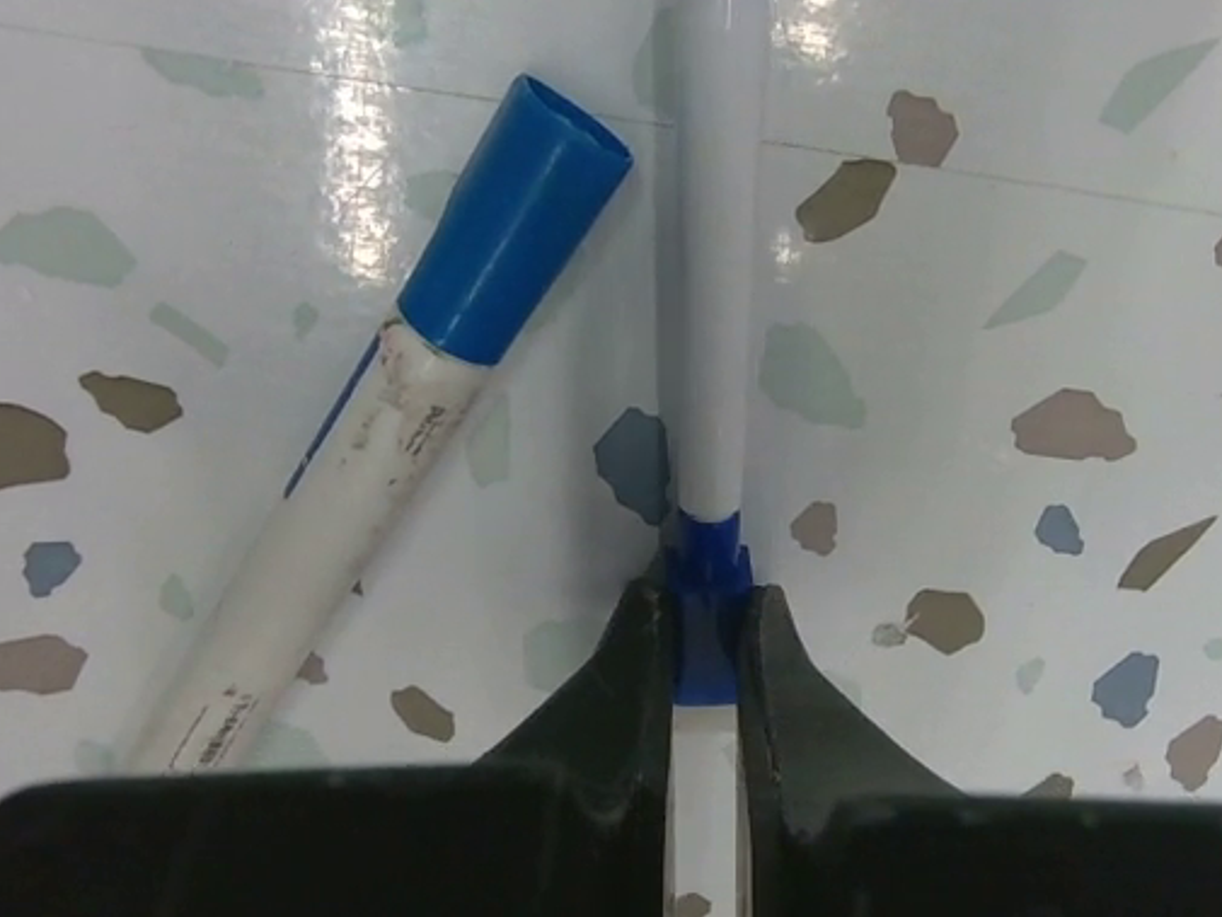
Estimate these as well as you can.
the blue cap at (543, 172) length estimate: 3.2 cm
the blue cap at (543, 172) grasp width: 1.5 cm
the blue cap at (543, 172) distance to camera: 10.7 cm
